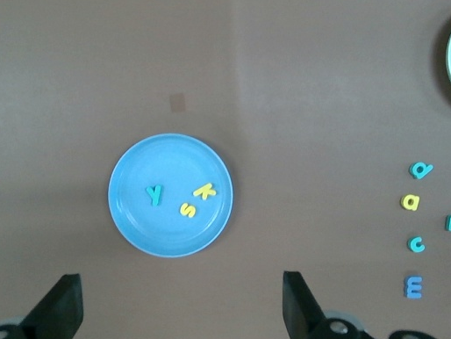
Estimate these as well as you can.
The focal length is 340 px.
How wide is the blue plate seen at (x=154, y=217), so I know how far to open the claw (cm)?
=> 19.7 cm
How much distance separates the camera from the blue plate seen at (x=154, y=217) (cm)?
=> 55.7 cm
